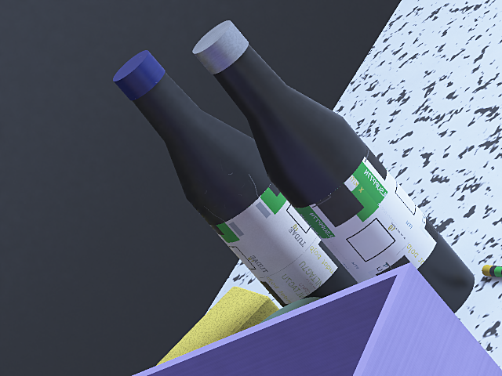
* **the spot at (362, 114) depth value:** 5.1 feet.
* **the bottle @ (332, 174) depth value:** 3.7 feet.
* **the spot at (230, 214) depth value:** 3.9 feet.
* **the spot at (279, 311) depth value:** 4.0 feet.
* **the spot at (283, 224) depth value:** 4.0 feet.
